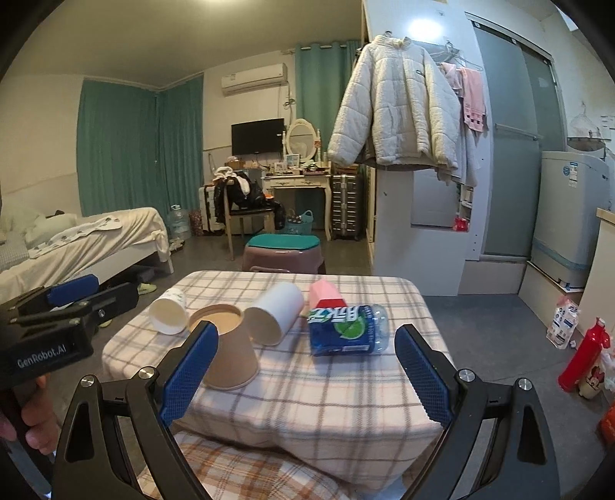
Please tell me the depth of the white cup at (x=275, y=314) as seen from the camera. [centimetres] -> 32.9 centimetres
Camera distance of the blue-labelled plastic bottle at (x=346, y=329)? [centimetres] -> 29.8 centimetres
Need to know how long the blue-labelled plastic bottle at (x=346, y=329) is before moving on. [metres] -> 0.109 metres
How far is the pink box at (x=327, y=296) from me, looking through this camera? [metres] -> 0.367 metres
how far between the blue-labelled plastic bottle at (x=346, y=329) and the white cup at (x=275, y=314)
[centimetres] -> 10.3 centimetres
